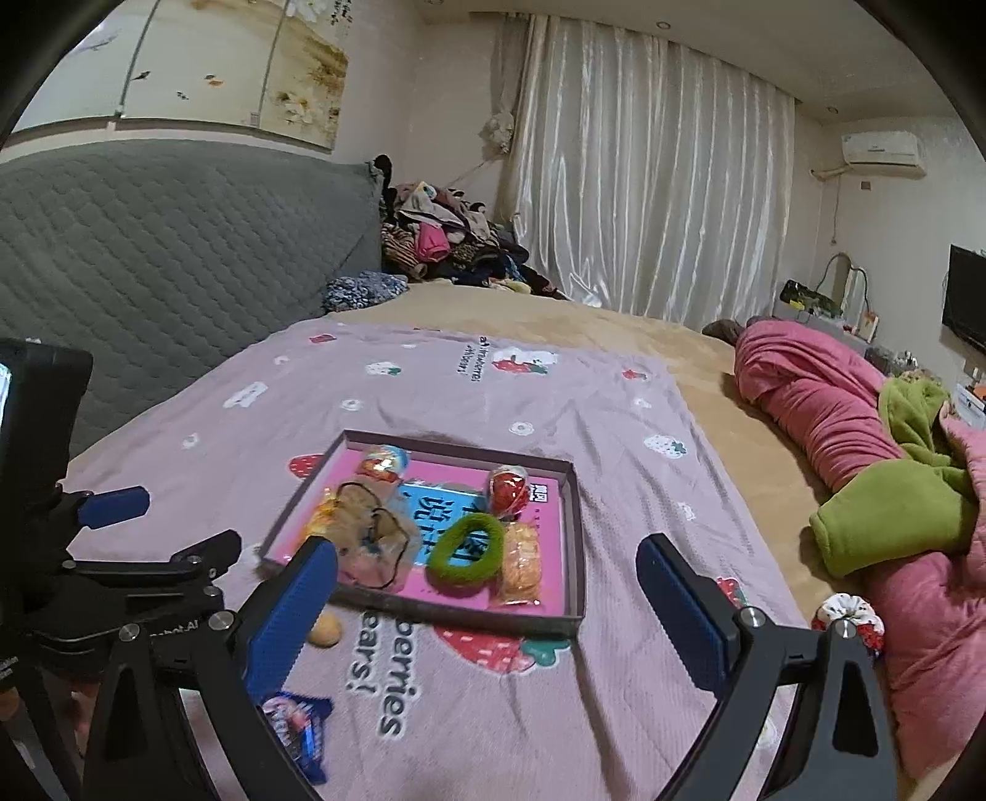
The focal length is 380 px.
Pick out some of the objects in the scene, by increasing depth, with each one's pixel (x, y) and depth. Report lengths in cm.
- small brown ball: [326, 631]; 26.1 cm
- green fuzzy hair tie: [480, 571]; 31.6 cm
- wrapped bread snack: [521, 571]; 32.7 cm
- red wrapped candy: [508, 493]; 39.5 cm
- pink rectangular box: [554, 511]; 43.4 cm
- clothes pile: [429, 232]; 164.7 cm

